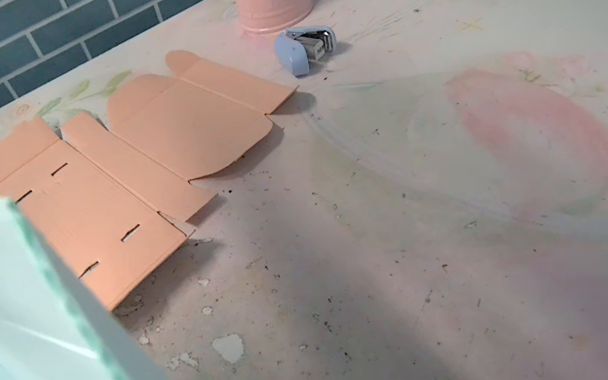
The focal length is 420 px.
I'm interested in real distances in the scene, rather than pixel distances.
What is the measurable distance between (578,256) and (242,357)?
205mm

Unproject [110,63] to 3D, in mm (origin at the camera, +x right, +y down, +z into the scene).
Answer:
(-260, -158, 553)

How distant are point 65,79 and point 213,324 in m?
0.443

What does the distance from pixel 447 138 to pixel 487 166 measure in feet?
0.126

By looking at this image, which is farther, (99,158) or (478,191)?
(99,158)

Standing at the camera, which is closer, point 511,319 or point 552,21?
point 511,319

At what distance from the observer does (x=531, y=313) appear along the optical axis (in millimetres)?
262

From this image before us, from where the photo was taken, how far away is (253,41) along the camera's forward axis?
52.3 cm

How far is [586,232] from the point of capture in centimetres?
29.6

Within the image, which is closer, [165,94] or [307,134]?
[307,134]

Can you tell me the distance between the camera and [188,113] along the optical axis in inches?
17.34

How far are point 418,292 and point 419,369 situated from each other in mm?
48

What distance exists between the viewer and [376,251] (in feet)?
0.988

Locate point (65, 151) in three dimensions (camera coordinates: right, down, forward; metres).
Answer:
(-0.260, -0.040, 0.430)

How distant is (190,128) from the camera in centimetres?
42.2

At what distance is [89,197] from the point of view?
0.374 m

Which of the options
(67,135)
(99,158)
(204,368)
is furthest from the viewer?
(67,135)

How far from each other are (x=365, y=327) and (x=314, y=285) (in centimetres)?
4.2

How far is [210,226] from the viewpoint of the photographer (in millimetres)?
333

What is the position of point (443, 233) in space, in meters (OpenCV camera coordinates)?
(0.088, 0.029, 0.306)

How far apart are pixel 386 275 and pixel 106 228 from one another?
229mm

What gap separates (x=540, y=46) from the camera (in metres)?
0.431

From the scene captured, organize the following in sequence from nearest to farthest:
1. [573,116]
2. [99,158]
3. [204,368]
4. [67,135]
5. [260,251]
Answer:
[204,368], [260,251], [573,116], [99,158], [67,135]
